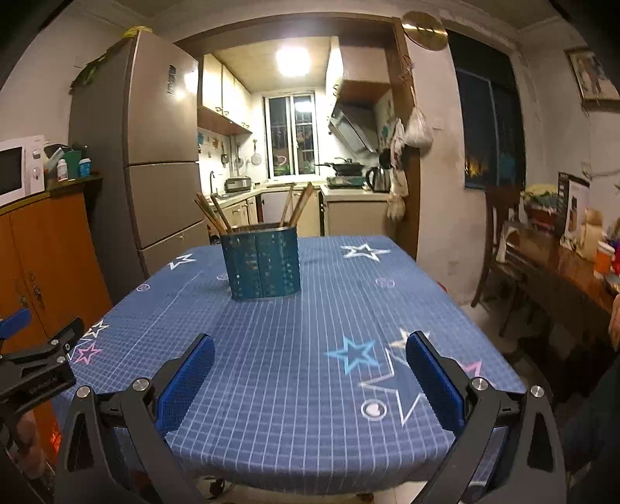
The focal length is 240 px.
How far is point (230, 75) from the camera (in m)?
2.001
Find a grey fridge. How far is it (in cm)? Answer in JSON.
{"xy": [134, 118], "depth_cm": 63.4}
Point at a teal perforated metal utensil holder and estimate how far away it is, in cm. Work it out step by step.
Pixel: (261, 254)
Endpoints: (225, 264), (298, 257)
Apparent size = √((298 − 225)² + (264 − 257)²) = 73 px
Actual size ≈ 14.6 cm
Depth = focal length × actual size / apparent size = 240 × 14.6 / 73 = 48.0 cm
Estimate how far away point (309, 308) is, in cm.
43.5
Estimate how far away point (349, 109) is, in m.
1.900
